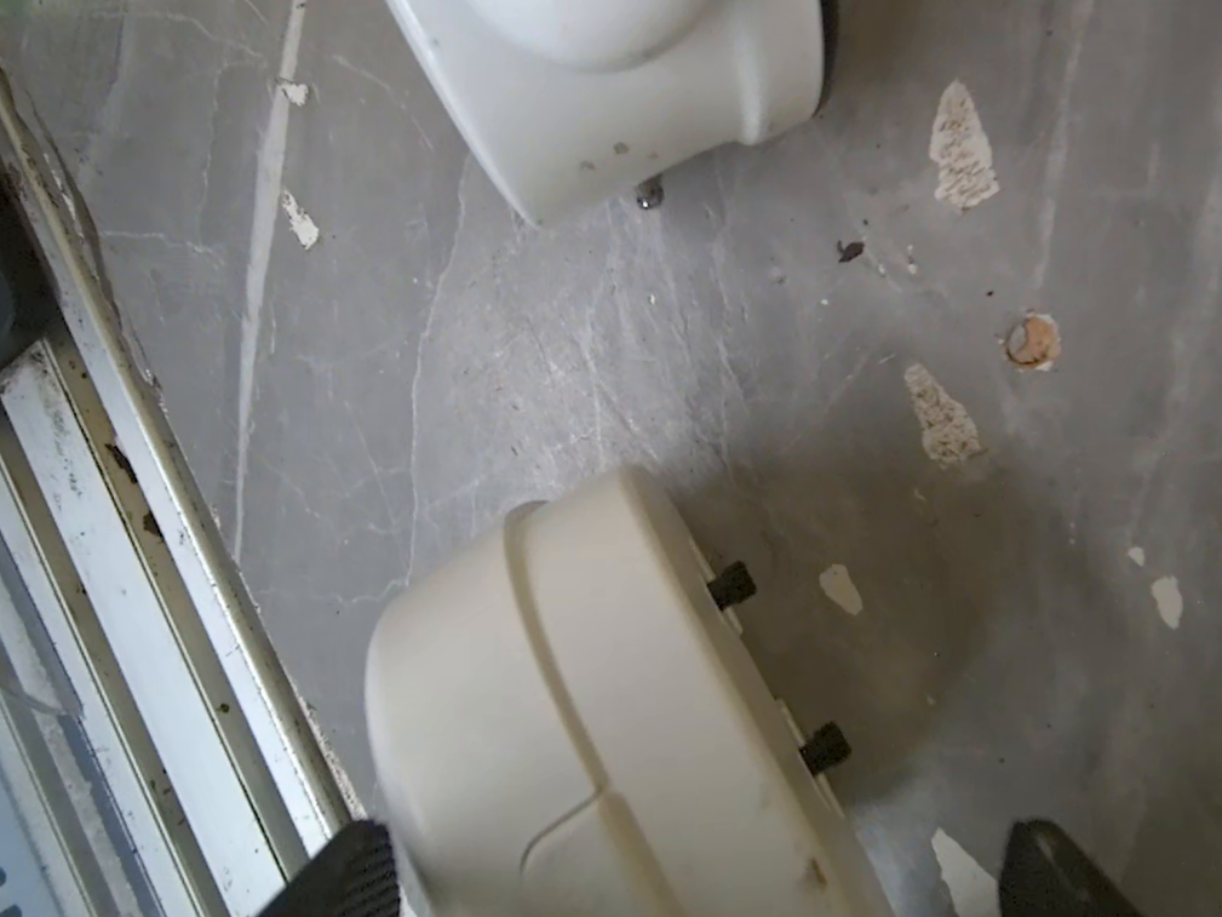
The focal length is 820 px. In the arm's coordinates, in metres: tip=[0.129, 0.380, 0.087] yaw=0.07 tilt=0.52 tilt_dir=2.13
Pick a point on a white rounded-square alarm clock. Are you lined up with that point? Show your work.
White rounded-square alarm clock: pixel (626, 801)
Spot straight below the gripper: (686, 866)
Gap right in the picture ≈ -0.003 m
Gap up in the picture ≈ 0.012 m
Picture right, in the arm's axes = (cos(yaw), sin(yaw)) = (cos(0.07), sin(0.07)) = (0.998, 0.070)
Picture up, in the arm's axes = (-sin(yaw), cos(yaw)) = (-0.070, 0.998)
Move = gap right × picture right + gap up × picture up = -0.003 × (0.998, 0.070) + 0.012 × (-0.070, 0.998) = (-0.004, 0.012) m
Target = tip + move = (0.129, 0.380) + (-0.004, 0.012) = (0.125, 0.392) m
Distance to move = √((-0.004)² + 0.012²) = 0.013 m
Lined up (within 0.02 m)? 0.013 < 0.02, so yes
